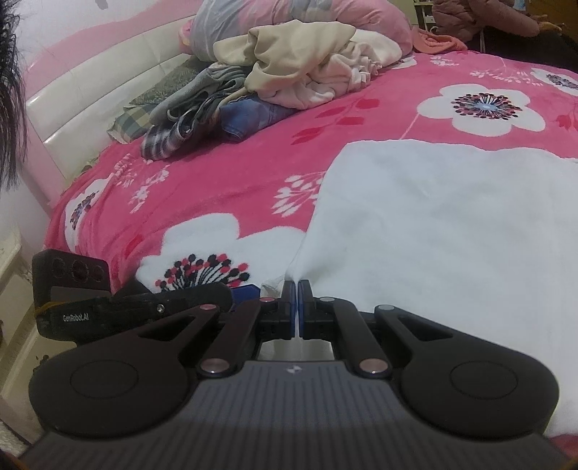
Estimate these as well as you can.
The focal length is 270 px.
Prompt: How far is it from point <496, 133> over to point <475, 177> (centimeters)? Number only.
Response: 17.3

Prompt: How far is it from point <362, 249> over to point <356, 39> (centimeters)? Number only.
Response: 57.7

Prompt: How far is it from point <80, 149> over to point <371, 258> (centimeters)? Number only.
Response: 111.2

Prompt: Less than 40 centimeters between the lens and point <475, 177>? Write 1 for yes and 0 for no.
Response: 1

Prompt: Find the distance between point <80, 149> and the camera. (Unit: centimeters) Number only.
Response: 78.2

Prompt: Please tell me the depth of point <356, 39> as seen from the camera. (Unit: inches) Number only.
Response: 20.9

